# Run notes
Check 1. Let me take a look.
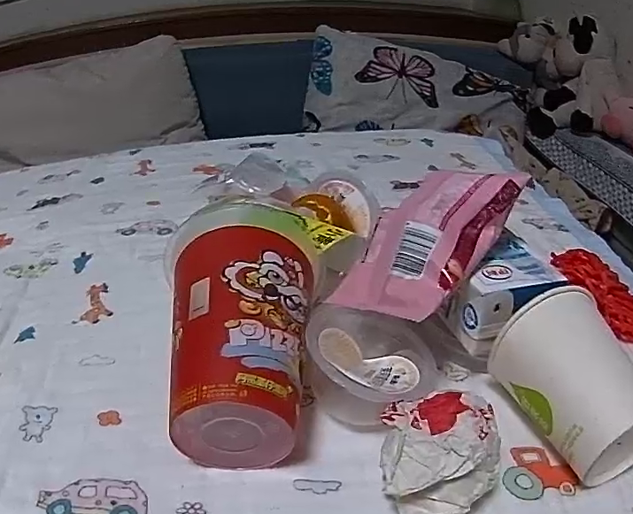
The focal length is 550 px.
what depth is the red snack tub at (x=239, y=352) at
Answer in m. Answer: Roughly 0.225 metres.
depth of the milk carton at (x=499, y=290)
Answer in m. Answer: Roughly 0.276 metres.
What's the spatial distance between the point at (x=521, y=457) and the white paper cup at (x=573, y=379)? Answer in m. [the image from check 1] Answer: Roughly 0.050 metres.
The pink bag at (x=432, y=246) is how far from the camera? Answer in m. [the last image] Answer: Roughly 0.275 metres.
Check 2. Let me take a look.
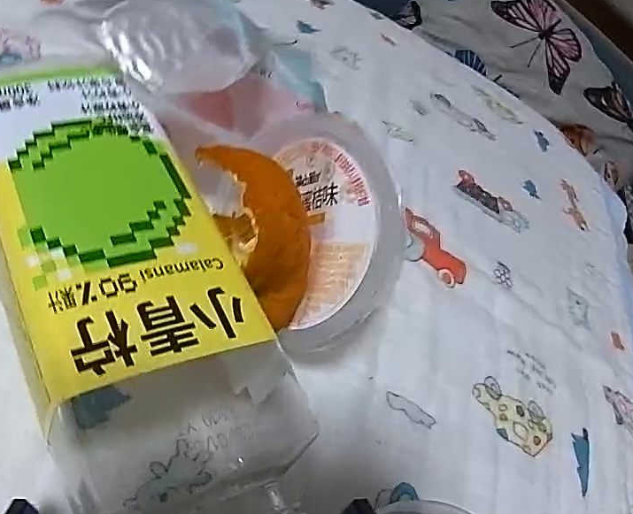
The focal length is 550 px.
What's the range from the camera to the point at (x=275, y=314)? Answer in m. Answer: Roughly 0.140 metres.
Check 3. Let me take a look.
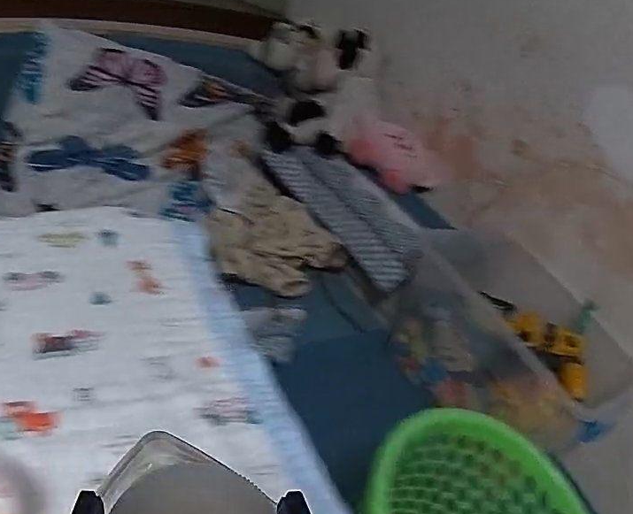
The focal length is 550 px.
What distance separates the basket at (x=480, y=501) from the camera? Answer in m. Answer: Roughly 0.513 metres.
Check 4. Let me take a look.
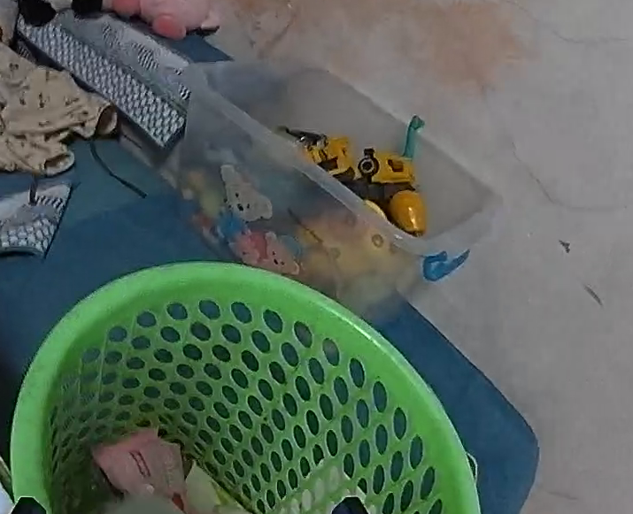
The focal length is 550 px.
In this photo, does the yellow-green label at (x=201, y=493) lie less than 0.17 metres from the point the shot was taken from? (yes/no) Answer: No.
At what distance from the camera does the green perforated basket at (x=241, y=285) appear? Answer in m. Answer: Roughly 0.352 metres.
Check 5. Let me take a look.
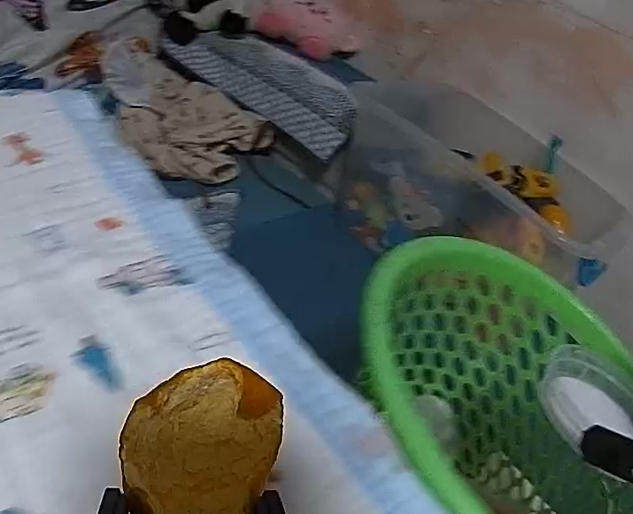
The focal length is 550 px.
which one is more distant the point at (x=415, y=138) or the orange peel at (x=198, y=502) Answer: The point at (x=415, y=138).
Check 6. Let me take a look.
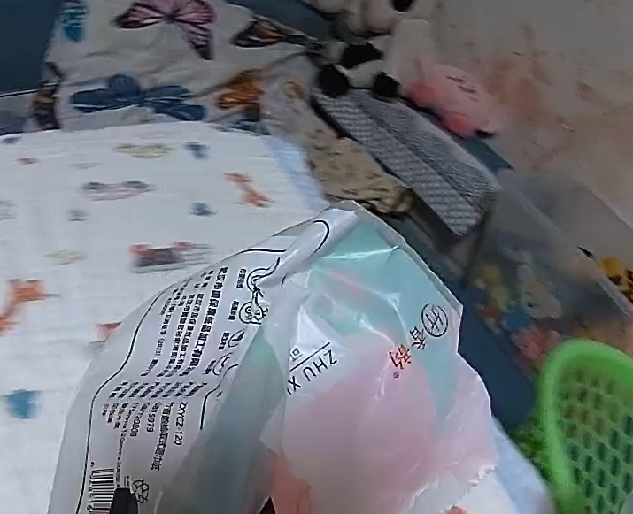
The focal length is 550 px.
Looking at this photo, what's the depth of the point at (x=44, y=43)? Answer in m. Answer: Roughly 0.964 metres.
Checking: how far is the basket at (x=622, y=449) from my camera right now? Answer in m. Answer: Roughly 0.448 metres.
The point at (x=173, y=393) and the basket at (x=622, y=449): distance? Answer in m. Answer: Roughly 0.491 metres.
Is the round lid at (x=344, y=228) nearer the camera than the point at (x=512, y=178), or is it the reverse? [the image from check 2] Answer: The round lid at (x=344, y=228).
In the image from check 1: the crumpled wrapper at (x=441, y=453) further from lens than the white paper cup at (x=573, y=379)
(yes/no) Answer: No.
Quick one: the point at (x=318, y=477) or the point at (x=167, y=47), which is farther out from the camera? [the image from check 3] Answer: The point at (x=167, y=47).
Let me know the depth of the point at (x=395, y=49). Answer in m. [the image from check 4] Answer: Roughly 0.874 metres.
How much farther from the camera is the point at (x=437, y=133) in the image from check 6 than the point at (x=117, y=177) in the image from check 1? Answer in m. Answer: 0.549 metres.
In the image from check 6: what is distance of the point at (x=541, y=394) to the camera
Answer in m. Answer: Roughly 0.330 metres.
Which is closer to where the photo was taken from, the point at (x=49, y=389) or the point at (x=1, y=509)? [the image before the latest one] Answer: The point at (x=1, y=509).
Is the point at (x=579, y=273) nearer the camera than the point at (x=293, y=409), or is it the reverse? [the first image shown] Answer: The point at (x=293, y=409).
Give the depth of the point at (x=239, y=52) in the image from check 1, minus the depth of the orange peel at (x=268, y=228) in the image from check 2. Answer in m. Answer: 1.196 metres.
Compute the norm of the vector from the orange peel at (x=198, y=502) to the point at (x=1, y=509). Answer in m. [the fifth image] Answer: Roughly 0.117 metres.
